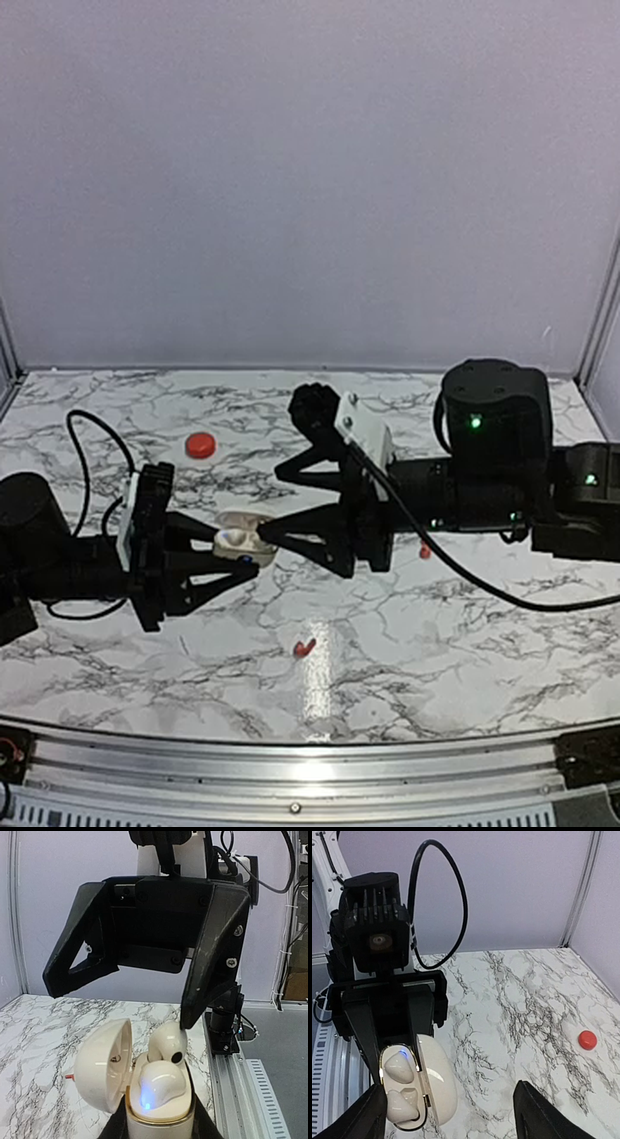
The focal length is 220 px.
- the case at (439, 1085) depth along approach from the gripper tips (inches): 0.3
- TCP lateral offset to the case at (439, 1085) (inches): left by 0.2
